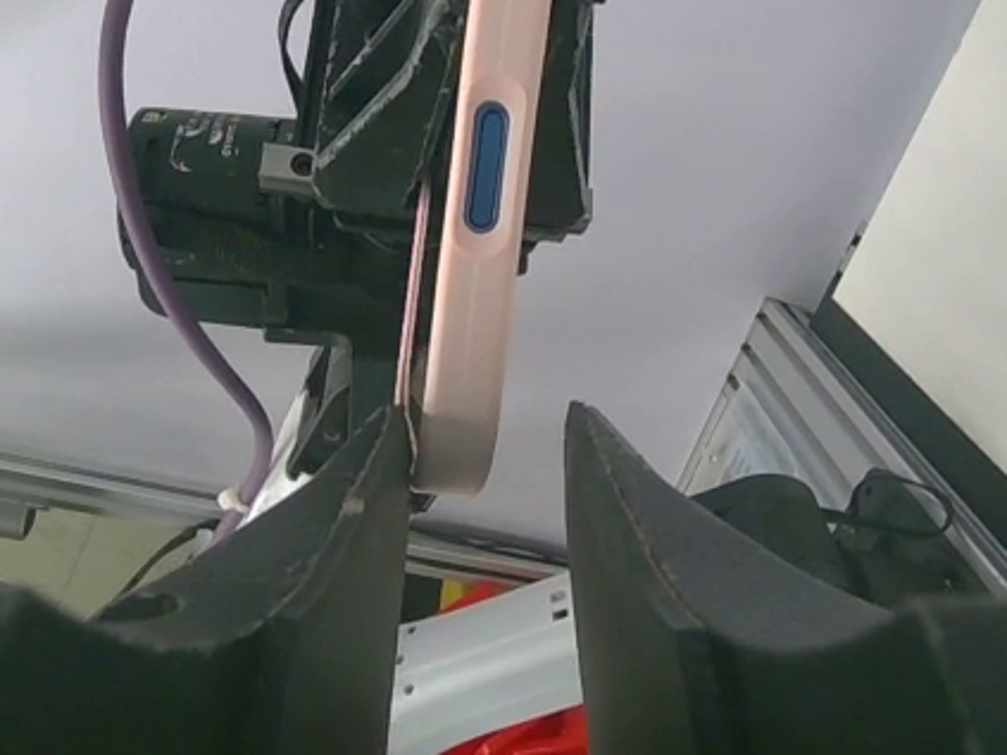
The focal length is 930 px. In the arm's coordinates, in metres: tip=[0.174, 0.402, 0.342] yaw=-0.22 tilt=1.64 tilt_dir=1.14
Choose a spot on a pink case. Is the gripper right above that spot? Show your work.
Pink case: pixel (505, 89)
Where the gripper would land: right of the picture
Error right in the picture ≈ 0.047 m, ignoring height (the point only appears left of the landing spot because of the viewpoint)
Error up in the picture ≈ 0.019 m
Picture right, in the arm's axes = (cos(yaw), sin(yaw)) = (cos(-0.22), sin(-0.22)) = (0.976, -0.218)
Picture up, in the arm's axes = (-sin(yaw), cos(yaw)) = (0.218, 0.976)
Move = error right × picture right + error up × picture up = 0.047 × (0.976, -0.218) + 0.019 × (0.218, 0.976) = (0.050, 0.008) m
Target = tip + move = (0.174, 0.402) + (0.050, 0.008) = (0.224, 0.410) m
Distance to move = √(0.050² + 0.008²) = 0.051 m
Lined up (within 0.02 m)? 0.051 ≥ 0.02, so no
